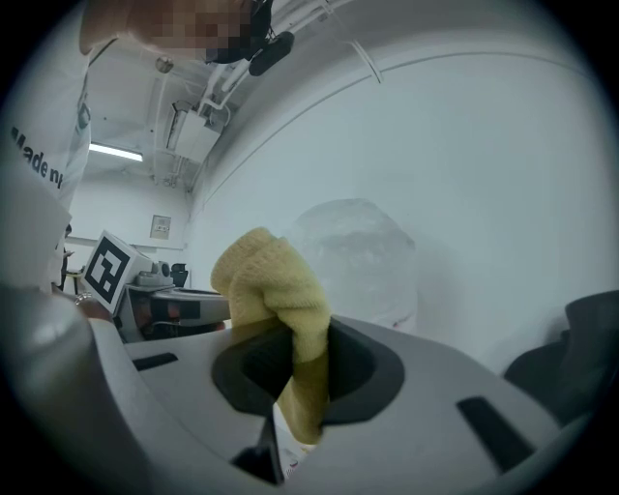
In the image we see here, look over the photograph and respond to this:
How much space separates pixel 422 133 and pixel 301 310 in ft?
1.889

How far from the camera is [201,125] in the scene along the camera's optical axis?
116.4 cm

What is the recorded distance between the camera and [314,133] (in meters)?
0.610

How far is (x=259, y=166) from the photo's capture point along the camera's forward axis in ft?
2.922

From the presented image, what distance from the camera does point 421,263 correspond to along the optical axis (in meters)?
0.329

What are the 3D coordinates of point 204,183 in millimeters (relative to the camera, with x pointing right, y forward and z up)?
(-1806, 2045, 1039)

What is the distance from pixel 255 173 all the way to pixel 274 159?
0.653 feet

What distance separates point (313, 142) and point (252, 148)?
69.9 centimetres

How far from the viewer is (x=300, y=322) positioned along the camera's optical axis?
0.272ft

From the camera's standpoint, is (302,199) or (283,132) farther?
(283,132)

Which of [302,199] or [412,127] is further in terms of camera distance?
[302,199]

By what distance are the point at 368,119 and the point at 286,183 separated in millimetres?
457

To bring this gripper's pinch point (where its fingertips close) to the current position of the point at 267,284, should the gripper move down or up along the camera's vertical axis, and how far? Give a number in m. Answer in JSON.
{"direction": "up", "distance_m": 0.030}

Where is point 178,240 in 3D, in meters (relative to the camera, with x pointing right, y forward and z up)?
(-3.074, 2.700, 0.107)

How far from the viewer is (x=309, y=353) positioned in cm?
8.4

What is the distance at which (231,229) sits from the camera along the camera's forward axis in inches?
41.69

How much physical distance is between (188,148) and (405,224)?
257.1 centimetres

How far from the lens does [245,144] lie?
1.140 m

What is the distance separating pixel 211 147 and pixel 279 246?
2361mm

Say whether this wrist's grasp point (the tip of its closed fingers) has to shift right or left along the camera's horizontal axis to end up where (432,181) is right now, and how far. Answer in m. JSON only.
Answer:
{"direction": "right", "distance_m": 0.337}

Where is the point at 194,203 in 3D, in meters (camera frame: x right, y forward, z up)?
(-2.416, 2.508, 0.856)

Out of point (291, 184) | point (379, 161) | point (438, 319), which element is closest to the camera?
point (438, 319)

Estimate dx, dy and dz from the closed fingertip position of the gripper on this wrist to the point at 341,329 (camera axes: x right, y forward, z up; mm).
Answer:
(25, -27, 3)

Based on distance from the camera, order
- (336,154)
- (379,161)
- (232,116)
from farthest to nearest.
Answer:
(232,116) → (336,154) → (379,161)

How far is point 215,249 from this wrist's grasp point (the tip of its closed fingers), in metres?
1.524

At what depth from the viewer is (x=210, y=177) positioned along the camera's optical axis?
1824 millimetres

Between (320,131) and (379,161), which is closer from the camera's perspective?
(379,161)
